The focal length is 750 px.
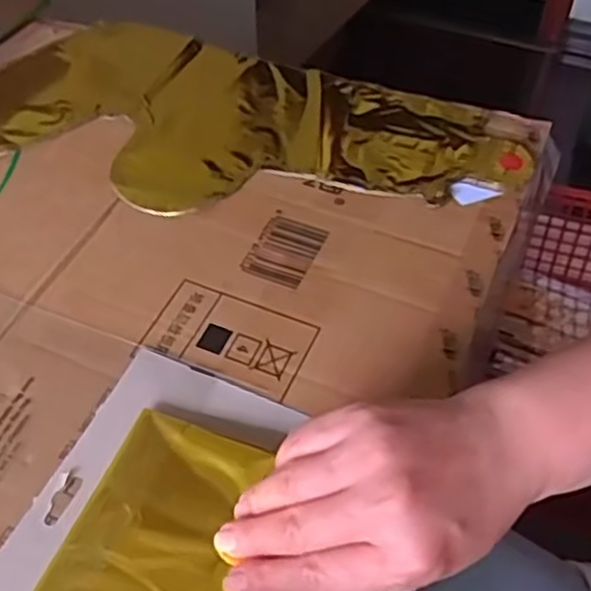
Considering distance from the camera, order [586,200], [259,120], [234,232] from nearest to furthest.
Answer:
1. [234,232]
2. [259,120]
3. [586,200]

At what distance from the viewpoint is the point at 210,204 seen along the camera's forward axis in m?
0.506

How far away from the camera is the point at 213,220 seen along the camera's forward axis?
19.56 inches

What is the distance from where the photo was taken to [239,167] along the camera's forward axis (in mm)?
529

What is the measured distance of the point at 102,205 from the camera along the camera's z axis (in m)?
0.498

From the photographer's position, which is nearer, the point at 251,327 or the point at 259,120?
the point at 251,327

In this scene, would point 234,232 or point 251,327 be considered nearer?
point 251,327

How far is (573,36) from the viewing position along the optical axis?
2.288 meters

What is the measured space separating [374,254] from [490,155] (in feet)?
0.411

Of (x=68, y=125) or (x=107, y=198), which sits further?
(x=68, y=125)

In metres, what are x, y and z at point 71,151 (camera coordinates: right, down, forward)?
(-0.165, -0.104, 0.540)

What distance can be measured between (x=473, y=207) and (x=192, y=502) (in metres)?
0.282

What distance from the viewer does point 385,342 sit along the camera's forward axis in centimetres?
43.7

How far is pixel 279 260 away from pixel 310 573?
22.3cm

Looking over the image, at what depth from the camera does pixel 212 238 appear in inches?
19.16

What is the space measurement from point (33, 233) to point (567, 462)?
0.347 m

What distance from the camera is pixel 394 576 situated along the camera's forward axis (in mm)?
286

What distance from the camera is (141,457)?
0.369 m

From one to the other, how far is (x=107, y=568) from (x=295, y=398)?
5.20 inches

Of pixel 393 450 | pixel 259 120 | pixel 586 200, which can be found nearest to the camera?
pixel 393 450

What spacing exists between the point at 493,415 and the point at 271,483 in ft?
0.324

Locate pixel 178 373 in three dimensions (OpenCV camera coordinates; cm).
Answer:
(-6.6, 4.4, 41.3)

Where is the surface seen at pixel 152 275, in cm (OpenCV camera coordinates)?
(-9.0, -1.2, 46.1)
